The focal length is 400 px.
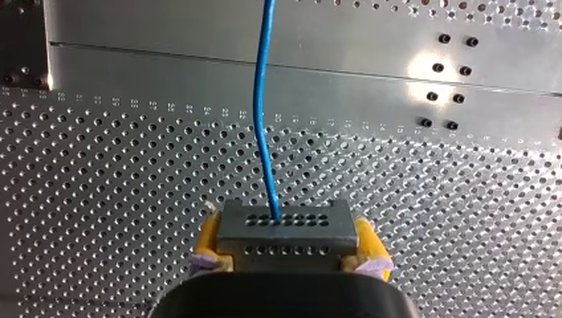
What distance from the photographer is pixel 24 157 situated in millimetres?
461

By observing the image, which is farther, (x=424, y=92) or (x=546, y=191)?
(x=546, y=191)

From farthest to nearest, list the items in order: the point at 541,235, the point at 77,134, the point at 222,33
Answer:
the point at 541,235, the point at 77,134, the point at 222,33

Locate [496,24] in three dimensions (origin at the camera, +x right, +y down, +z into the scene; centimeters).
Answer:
(22.4, -15.3, 42.0)

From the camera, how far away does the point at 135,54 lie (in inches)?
16.82

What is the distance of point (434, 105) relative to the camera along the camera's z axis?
0.45 metres

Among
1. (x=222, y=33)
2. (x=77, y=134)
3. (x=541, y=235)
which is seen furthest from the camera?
(x=541, y=235)

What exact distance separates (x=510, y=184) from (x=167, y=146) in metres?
0.41

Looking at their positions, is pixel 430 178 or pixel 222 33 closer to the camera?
pixel 222 33

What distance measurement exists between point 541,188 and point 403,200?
162mm

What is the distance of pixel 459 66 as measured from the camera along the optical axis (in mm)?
433

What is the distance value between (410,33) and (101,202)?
1.311 feet

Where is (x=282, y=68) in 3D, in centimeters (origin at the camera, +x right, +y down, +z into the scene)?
(0.0, -11.0, 43.2)

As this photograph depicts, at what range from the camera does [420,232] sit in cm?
49.2

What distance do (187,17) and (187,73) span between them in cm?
5.6

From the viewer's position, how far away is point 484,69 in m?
0.43

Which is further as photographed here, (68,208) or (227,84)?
(68,208)

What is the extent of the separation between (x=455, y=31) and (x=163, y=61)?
311mm

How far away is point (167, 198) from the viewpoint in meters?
0.48

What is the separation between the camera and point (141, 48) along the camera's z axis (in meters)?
0.42

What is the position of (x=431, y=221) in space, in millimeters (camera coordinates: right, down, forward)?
(182, 63, 488)

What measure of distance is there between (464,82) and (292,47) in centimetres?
19.2

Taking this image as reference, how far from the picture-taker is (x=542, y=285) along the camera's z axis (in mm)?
516
